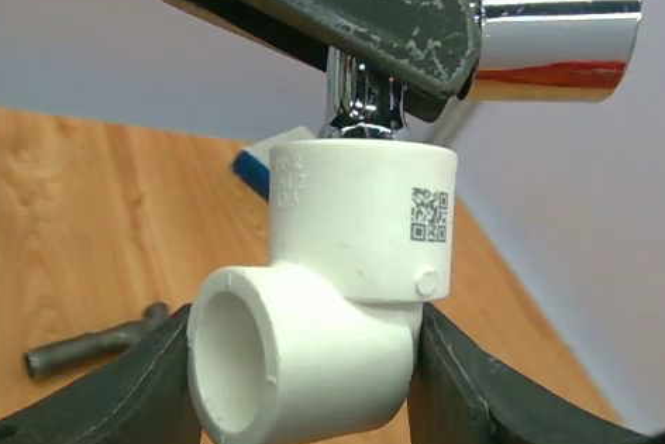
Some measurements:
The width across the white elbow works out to two inches.
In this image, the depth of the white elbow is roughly four inches.
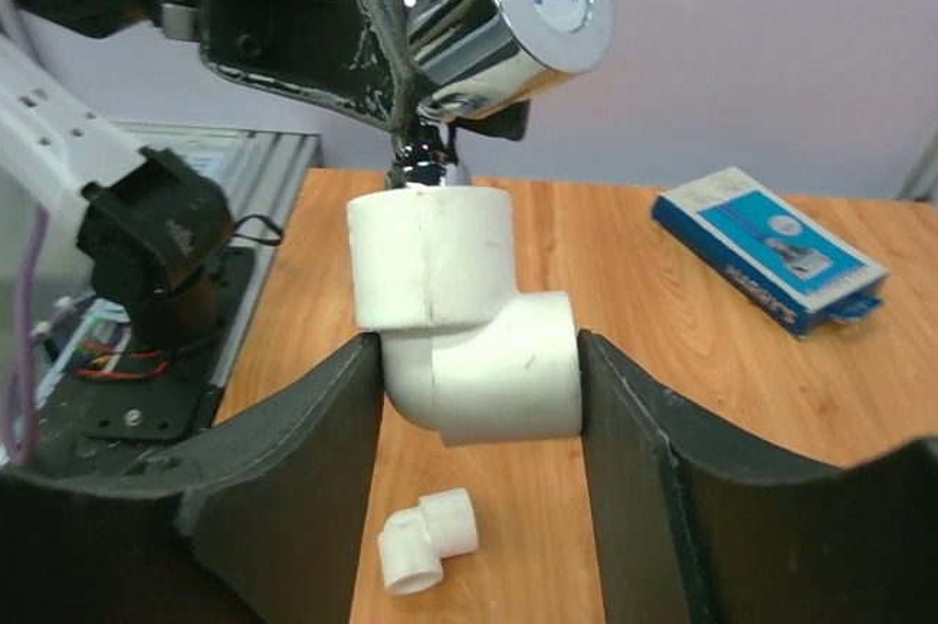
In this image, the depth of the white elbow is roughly five inches.
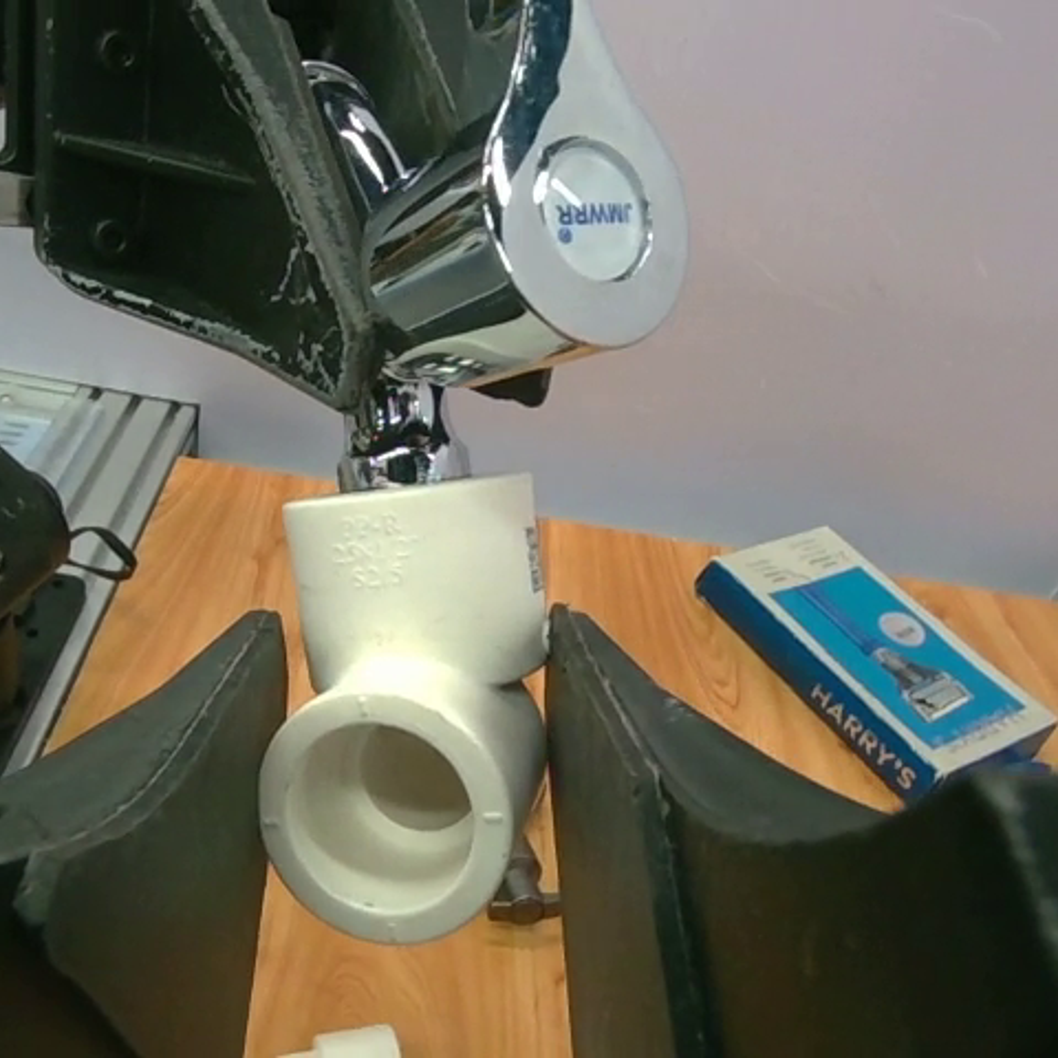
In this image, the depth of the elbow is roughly five inches.
